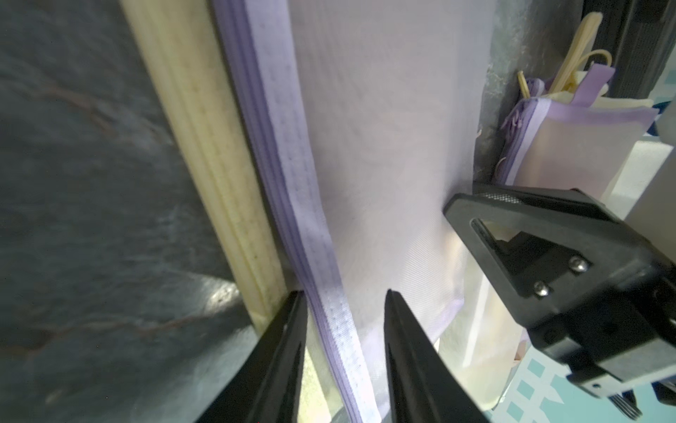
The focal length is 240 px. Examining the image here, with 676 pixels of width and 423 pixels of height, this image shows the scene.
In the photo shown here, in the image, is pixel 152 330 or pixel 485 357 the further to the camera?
pixel 485 357

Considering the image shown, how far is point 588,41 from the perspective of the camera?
0.177m

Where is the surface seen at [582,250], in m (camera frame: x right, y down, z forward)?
(0.111, 0.020, 0.109)

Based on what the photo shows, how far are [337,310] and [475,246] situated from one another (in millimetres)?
95

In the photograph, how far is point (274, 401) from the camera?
0.060m

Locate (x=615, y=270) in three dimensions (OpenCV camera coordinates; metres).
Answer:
(0.121, 0.027, 0.104)

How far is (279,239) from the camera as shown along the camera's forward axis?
0.080 metres

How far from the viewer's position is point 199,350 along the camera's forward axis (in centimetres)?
7.7

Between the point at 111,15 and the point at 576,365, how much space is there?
21.5 centimetres

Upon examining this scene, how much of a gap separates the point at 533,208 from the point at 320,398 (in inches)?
5.53

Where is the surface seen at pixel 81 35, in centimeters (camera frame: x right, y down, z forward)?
(-4.7, -2.9, 4.3)

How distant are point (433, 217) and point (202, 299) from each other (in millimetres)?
121

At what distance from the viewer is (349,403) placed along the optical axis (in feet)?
0.386

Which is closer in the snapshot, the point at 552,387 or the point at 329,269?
the point at 329,269

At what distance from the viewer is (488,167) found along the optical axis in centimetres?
18.9

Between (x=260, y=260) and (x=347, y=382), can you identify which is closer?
(x=260, y=260)

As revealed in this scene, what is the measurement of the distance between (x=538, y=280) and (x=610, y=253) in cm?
3.1

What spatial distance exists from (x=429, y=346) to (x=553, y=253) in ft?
0.331

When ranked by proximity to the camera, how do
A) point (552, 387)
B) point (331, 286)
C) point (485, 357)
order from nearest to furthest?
point (331, 286) < point (485, 357) < point (552, 387)

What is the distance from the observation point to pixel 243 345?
0.291ft

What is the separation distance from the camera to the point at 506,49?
5.81 inches

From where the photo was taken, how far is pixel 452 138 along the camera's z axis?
0.132 m

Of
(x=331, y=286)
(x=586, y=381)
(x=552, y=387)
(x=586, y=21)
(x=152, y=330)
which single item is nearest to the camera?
(x=152, y=330)
